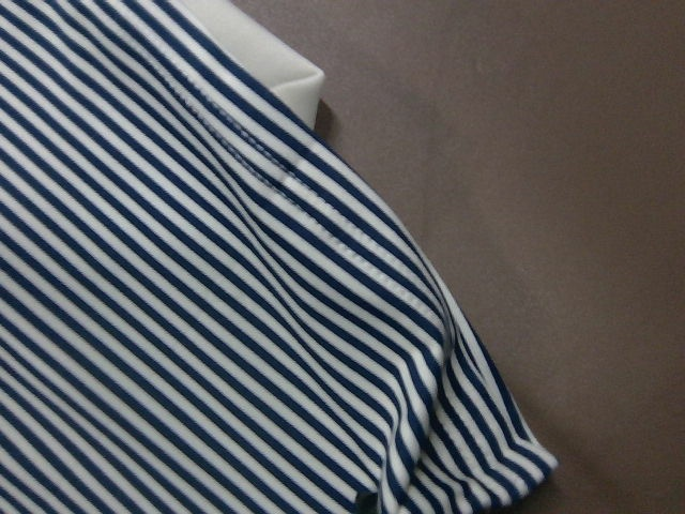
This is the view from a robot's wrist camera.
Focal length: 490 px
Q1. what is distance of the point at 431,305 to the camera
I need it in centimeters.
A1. 15.4 cm

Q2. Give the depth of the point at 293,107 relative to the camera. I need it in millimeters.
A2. 166 mm

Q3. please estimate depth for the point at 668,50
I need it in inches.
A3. 6.9 in

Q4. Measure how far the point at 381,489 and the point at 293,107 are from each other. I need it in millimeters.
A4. 126 mm

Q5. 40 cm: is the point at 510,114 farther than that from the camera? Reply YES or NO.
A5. NO

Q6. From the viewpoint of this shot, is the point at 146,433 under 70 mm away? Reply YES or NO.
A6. NO

